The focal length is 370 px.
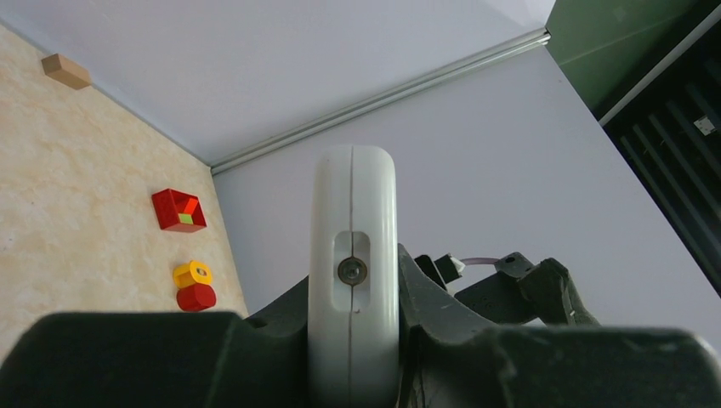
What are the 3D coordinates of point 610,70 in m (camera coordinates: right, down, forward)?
(1.331, -0.728, 1.985)

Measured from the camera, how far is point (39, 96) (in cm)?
46.6

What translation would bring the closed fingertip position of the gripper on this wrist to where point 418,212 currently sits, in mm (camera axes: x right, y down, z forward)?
(124, 2, 728)

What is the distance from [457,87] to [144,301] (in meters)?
0.83

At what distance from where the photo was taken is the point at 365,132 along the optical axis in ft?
3.13

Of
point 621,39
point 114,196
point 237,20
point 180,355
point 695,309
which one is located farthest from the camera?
point 621,39

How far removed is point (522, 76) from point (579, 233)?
1.375ft

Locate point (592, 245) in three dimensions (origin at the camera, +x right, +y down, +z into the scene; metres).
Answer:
(0.501, 0.091, 0.808)

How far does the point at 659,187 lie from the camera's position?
2206mm

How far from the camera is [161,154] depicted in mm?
714

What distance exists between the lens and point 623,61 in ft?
6.33

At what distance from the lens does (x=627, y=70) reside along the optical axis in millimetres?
2041

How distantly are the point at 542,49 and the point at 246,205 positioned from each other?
87.1 cm

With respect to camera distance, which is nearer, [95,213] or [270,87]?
[95,213]

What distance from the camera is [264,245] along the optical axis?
90.3 cm

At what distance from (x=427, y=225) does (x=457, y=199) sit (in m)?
0.10

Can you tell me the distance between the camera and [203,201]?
81.2 centimetres

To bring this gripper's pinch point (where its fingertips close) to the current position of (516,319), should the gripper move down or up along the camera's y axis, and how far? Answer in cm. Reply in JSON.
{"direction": "down", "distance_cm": 6.0}

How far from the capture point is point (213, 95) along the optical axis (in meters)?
0.74

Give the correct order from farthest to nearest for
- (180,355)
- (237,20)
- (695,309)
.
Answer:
(695,309) > (237,20) > (180,355)

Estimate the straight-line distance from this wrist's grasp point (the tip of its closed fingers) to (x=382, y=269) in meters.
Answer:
0.08

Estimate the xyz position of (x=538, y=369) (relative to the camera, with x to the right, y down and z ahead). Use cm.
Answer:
(1.7, 1.7, 3.7)

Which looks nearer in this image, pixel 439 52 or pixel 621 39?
pixel 439 52

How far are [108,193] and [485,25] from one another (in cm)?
83.2

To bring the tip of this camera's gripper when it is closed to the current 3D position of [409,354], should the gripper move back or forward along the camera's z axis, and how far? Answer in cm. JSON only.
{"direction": "back", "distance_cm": 7.1}

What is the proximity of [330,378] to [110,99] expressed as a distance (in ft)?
2.38

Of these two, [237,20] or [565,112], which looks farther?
[565,112]
